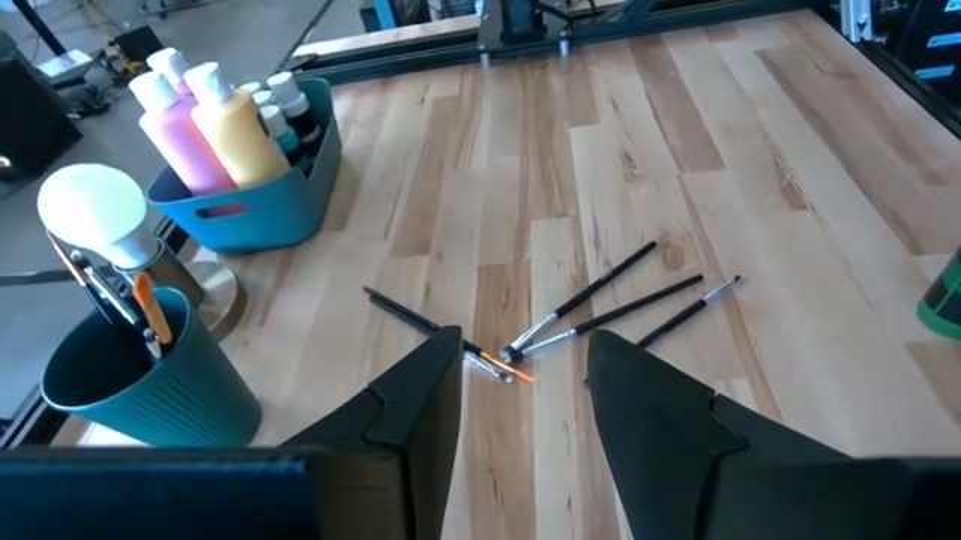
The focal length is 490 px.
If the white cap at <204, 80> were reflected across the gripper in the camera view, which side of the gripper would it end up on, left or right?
right
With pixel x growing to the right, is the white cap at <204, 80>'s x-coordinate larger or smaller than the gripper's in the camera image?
smaller
